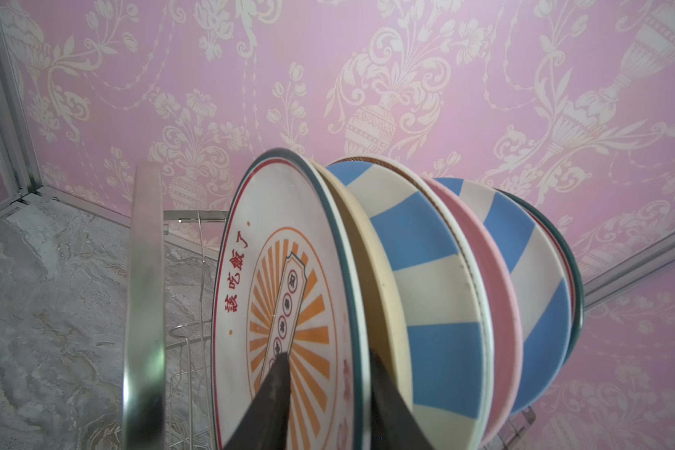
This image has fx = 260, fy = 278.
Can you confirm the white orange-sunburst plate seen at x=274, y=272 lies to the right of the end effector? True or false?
false
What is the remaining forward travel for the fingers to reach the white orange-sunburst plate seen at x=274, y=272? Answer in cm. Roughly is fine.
8 centimeters
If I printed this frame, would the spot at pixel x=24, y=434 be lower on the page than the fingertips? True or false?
true
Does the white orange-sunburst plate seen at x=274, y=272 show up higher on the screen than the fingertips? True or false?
true
